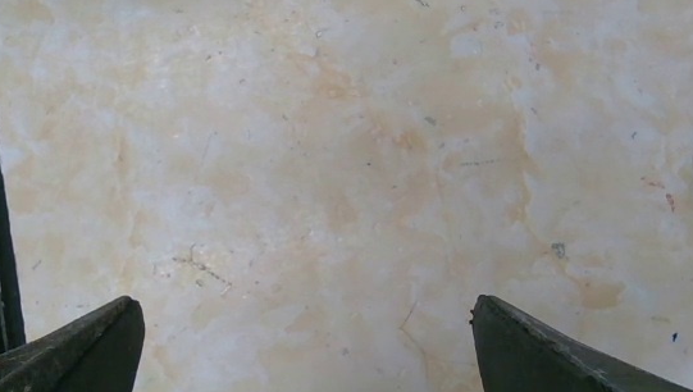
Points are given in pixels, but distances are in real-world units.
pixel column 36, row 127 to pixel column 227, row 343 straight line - 15 centimetres.
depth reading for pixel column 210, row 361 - 26 centimetres.
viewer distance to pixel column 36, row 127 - 28 centimetres.
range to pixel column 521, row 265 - 26 centimetres.
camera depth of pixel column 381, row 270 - 26 centimetres.
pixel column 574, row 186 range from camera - 27 centimetres.
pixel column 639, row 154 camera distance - 27 centimetres.
